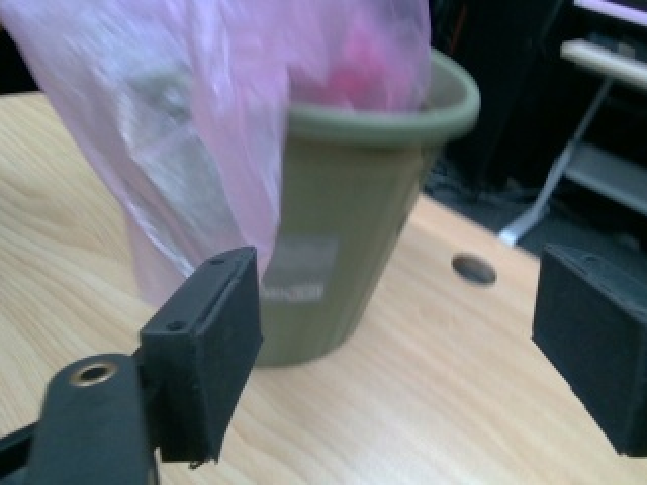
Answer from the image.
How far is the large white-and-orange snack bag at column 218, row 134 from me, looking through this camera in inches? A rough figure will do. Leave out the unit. not in frame
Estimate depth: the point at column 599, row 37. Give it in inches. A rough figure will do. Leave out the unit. 56
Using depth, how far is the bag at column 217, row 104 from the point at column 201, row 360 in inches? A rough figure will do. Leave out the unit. 4
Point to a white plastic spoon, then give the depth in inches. not in the image
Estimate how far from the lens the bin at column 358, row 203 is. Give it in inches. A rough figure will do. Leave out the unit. 9
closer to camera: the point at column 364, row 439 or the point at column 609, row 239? point at column 364, row 439
